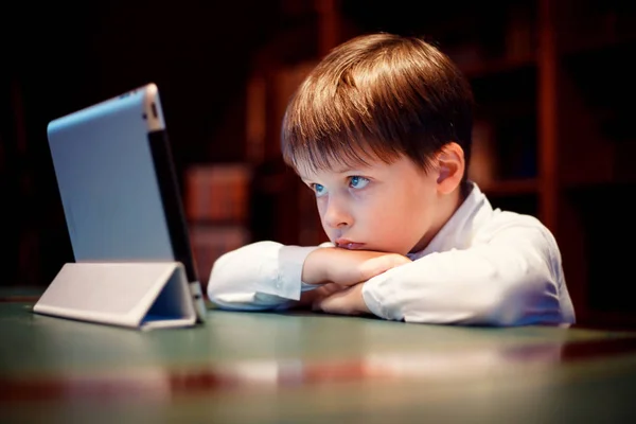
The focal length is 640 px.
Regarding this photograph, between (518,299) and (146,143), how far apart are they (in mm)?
494

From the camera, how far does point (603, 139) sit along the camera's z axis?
2.52m

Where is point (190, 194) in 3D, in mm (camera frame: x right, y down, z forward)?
(-800, -109, 4027)

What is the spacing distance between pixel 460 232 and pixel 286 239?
8.47 feet

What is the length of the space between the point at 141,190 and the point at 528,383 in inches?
19.0

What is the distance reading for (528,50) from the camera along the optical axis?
2662 millimetres

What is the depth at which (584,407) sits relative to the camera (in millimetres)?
411

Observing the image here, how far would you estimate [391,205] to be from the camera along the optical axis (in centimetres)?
102

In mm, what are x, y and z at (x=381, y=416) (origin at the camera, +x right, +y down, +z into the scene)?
(37, 121, 380)

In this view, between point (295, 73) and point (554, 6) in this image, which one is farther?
point (295, 73)

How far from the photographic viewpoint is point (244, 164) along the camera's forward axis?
4262 mm

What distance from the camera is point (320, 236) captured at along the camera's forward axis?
3221 mm

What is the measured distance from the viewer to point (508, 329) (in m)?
0.77

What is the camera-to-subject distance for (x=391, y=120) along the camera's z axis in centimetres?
100

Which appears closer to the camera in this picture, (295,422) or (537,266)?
(295,422)

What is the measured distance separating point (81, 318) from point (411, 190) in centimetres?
53

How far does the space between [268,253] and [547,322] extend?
0.47 metres

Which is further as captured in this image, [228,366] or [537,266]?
[537,266]

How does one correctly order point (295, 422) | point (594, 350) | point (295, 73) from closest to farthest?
point (295, 422) → point (594, 350) → point (295, 73)

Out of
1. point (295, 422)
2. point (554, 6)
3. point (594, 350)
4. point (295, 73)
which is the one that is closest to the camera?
point (295, 422)

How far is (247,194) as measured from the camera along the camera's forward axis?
398 cm

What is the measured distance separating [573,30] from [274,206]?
2.08 metres

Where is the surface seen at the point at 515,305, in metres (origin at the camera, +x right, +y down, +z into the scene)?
(0.25, 0.12, 0.81)
